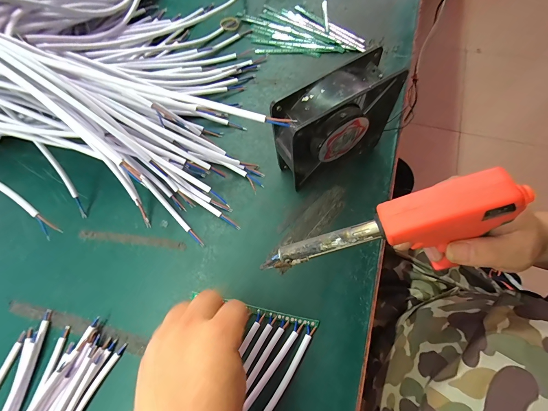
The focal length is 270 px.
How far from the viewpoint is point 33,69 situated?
9.89 inches

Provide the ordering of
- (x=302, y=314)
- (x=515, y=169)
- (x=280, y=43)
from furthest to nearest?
(x=515, y=169) → (x=280, y=43) → (x=302, y=314)

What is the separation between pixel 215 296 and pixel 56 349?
201 millimetres

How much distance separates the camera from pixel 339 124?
25.4 centimetres

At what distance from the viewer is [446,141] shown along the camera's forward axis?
1.237 m

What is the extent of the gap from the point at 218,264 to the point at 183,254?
46 mm

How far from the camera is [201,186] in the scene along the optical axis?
304mm

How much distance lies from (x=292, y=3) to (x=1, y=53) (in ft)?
1.352

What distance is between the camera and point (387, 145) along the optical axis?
34.5cm

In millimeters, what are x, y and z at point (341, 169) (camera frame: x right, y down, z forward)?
(86, -46, 341)

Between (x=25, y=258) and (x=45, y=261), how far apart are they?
27 mm

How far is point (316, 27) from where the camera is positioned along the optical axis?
1.399ft

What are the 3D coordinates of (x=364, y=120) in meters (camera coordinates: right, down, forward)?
(0.089, -0.084, 0.268)

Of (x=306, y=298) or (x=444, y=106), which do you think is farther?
(x=444, y=106)

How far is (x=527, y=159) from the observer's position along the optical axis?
3.873ft

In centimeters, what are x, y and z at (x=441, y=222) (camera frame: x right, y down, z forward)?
(10.7, 1.1, 17.3)

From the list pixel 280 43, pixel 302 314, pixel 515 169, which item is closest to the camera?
pixel 302 314

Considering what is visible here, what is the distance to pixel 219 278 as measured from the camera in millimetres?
299

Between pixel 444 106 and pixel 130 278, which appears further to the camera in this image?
pixel 444 106

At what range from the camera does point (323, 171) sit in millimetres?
336

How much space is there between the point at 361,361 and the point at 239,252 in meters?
0.165

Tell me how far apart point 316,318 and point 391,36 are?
0.417 m

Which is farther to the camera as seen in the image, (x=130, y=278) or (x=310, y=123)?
(x=130, y=278)
